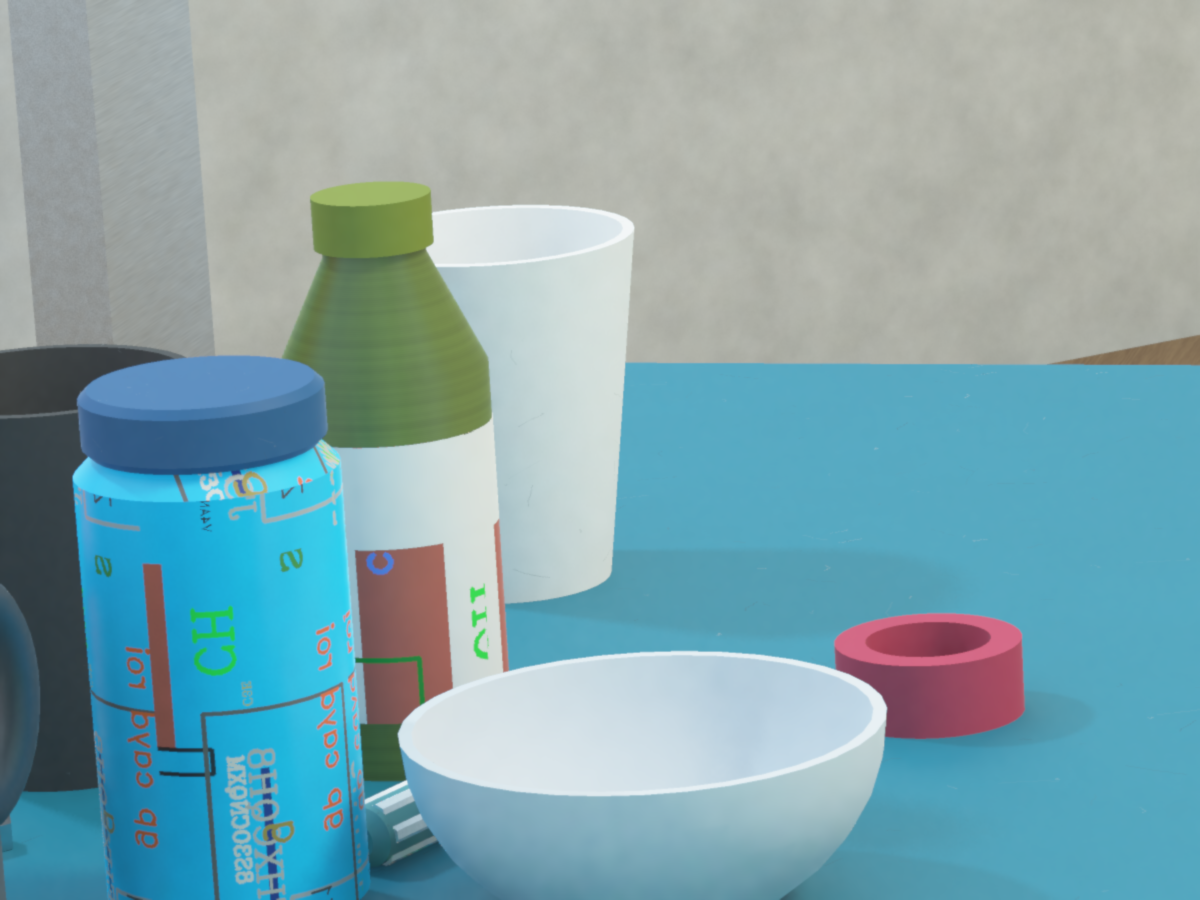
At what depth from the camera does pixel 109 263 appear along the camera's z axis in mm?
3622

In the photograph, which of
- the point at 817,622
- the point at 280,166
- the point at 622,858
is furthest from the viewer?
the point at 280,166

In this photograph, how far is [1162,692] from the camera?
56.33 inches

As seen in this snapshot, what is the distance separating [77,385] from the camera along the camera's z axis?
1.441m

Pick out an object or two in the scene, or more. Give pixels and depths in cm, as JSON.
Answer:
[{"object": "bowl", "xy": [643, 749], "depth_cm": 133.2}]

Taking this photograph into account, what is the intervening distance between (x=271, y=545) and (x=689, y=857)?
0.383ft

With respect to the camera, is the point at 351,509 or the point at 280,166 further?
the point at 280,166

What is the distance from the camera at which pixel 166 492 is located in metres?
1.247

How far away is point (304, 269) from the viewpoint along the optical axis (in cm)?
424.1

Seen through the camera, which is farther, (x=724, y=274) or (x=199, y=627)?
(x=724, y=274)

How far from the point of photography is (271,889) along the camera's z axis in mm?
1268

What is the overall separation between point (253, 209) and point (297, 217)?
1.49 inches

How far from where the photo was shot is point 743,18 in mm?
4391

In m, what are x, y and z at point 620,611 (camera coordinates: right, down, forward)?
(0.006, 0.044, 1.534)

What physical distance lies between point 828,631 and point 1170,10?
314.2cm

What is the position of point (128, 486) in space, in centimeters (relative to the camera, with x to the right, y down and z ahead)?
(-10.5, 0.8, 125.1)

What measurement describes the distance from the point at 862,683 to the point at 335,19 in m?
2.951

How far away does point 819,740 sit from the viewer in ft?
4.303
